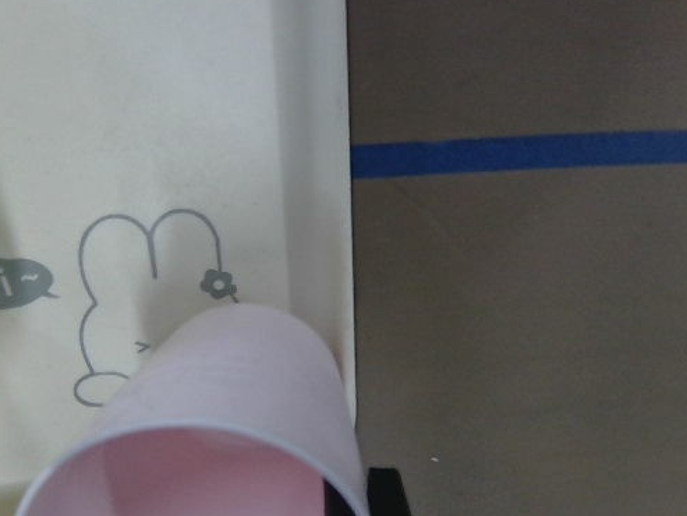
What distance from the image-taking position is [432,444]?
22.6 cm

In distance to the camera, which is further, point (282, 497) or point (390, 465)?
point (390, 465)

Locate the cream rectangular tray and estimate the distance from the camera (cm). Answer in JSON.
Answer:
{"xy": [39, 105], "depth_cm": 17.5}

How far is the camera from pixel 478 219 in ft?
0.662

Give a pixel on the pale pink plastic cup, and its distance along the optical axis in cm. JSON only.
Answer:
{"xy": [206, 452], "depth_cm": 19.8}

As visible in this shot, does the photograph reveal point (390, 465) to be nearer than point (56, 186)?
No

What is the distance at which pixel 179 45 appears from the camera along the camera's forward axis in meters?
0.175

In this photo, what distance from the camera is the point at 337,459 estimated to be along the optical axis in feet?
0.439

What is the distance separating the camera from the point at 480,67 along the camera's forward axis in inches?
7.38

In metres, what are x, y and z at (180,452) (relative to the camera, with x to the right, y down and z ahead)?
(-0.049, 0.059, 0.193)

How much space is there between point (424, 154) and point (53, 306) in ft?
0.397

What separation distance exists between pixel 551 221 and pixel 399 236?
1.89 inches

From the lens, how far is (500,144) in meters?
0.195

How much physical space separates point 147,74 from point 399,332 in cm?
10.9

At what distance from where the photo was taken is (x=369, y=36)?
0.596 feet

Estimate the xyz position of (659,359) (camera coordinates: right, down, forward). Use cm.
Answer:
(10.8, 3.5, 22.5)

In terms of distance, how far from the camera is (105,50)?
6.82 inches

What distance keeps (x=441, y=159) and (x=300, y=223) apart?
0.046 metres

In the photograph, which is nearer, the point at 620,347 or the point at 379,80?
the point at 379,80
